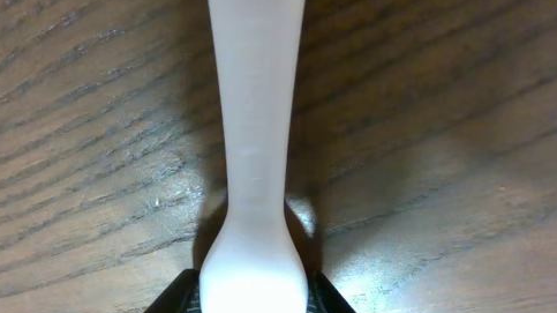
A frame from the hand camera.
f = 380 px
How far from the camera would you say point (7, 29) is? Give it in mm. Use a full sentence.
The distance from the camera to point (7, 29) is 73 mm.
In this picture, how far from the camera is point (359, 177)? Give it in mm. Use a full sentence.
Looking through the camera, point (359, 177) is about 82 mm away.
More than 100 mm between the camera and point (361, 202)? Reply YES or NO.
NO
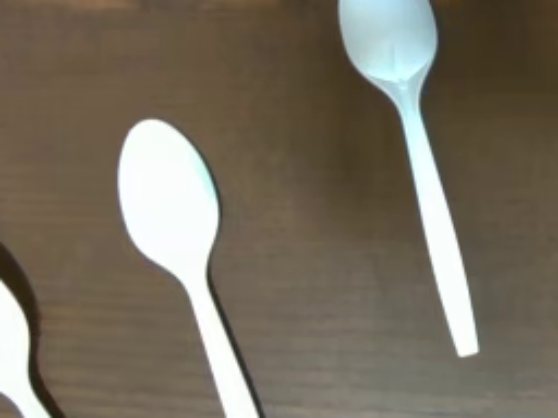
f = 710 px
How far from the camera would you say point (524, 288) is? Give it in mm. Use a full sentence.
The distance from the camera to point (524, 288) is 262 mm.
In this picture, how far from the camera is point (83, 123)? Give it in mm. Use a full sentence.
Looking through the camera, point (83, 123) is about 310 mm away.
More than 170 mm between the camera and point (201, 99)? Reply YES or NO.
YES
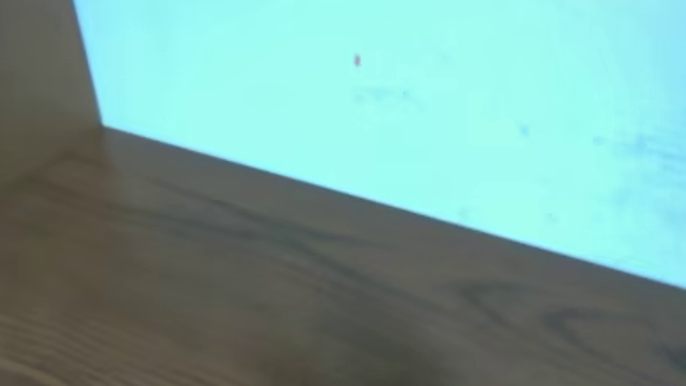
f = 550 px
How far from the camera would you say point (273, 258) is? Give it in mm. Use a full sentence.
The distance from the camera to point (273, 258) is 567 mm.
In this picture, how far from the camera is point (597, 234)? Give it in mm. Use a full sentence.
Looking through the camera, point (597, 234) is about 574 mm away.
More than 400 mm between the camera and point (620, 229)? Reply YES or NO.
YES
